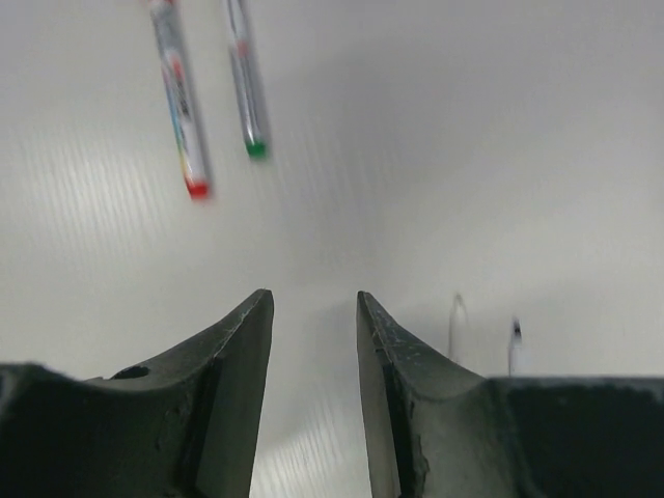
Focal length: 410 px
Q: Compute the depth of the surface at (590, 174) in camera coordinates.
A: 22.0 cm.
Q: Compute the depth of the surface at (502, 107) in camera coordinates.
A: 21.6 cm.
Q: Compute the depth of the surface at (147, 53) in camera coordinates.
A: 20.2 cm.
